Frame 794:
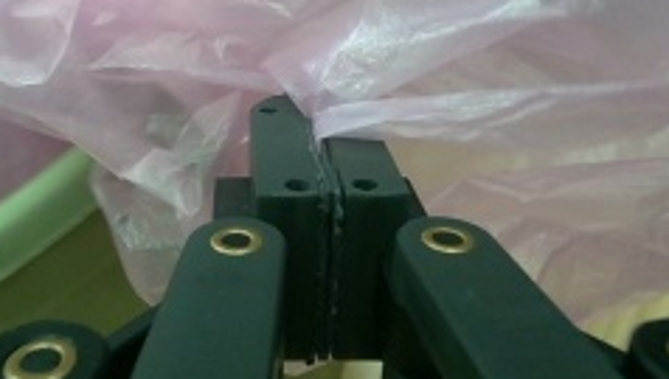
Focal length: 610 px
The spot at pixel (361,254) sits 8.7 cm from the camera.
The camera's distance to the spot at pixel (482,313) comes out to 6.5 cm.
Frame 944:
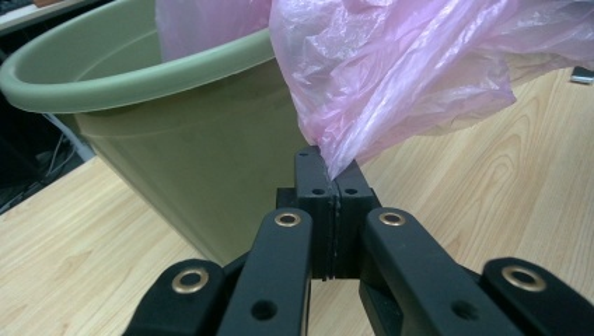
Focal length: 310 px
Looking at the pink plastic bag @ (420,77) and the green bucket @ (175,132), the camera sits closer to the pink plastic bag.
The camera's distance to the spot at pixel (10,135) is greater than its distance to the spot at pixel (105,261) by 117.3 cm.
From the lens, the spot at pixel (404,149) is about 34.3 cm away.
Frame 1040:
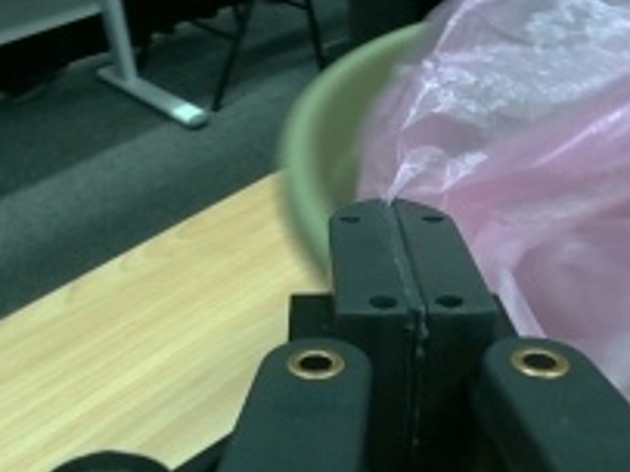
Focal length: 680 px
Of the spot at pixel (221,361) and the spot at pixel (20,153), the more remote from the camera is the spot at pixel (20,153).
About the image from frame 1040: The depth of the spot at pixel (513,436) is 6.8 cm.
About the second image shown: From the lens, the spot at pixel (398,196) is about 29.7 cm away.
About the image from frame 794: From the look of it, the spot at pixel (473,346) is 6.0 cm from the camera.
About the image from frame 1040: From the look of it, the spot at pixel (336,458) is 6.0 cm from the camera.
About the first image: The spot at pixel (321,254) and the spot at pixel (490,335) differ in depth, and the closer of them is the spot at pixel (490,335).
